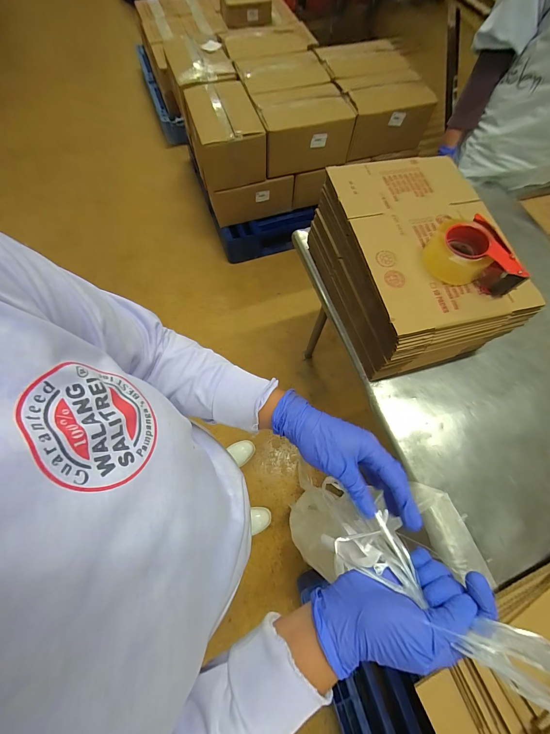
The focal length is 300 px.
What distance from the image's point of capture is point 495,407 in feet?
2.20

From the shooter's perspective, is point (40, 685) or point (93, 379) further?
point (93, 379)

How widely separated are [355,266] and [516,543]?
0.62m

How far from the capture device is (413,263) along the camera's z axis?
22.38 inches

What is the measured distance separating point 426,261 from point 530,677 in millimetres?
565

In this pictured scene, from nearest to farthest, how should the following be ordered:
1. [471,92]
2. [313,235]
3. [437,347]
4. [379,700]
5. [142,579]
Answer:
[142,579], [437,347], [313,235], [471,92], [379,700]

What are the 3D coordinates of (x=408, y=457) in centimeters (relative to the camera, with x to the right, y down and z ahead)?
(28.0, 18.9, 62.2)

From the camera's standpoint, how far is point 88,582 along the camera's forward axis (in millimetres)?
148

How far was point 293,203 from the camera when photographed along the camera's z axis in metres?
1.53

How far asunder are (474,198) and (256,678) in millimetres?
864

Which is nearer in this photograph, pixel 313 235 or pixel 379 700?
pixel 313 235

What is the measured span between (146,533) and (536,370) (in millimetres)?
889

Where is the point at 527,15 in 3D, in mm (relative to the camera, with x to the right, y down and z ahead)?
(617, -859, 723)

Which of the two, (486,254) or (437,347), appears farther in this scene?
(437,347)

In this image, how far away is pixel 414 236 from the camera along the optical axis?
595 mm

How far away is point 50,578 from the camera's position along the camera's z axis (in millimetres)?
135

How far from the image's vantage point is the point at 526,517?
1.920ft

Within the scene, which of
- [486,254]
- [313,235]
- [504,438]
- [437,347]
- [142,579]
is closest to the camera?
[142,579]

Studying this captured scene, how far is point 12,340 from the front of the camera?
0.16 m

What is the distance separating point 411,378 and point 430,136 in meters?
2.08

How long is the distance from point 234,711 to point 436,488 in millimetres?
513

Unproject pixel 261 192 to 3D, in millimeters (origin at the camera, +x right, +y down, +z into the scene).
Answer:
(-68, -855, 1451)

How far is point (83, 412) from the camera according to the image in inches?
6.96
